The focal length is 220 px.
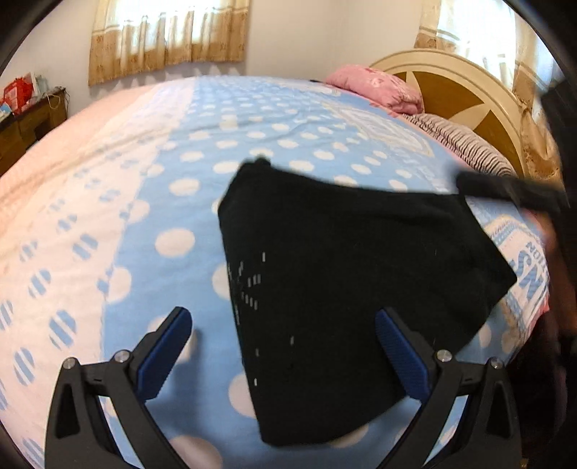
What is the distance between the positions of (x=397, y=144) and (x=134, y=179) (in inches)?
20.49

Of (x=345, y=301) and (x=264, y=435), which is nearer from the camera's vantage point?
(x=264, y=435)

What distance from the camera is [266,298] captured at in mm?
112

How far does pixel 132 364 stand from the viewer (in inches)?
2.28

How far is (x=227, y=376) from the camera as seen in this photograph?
0.341 feet

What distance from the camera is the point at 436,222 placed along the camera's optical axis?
0.17 metres

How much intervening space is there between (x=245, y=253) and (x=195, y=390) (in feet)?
0.28

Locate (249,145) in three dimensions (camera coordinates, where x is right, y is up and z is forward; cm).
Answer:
(-4.5, 14.0, 28.2)

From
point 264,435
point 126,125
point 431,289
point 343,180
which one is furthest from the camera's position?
point 126,125

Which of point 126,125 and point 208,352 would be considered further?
point 126,125

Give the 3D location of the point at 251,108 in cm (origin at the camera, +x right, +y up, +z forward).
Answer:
(-6.8, 31.4, 42.9)

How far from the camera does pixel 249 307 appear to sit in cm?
11.1

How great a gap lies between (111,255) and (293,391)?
156 millimetres

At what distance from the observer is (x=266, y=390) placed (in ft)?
0.29

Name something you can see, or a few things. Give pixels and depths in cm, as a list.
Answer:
- folded black pants (346, 281): 12.5 cm

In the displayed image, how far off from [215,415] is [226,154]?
266 mm

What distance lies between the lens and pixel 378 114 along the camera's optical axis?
0.67m

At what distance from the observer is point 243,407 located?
93 millimetres
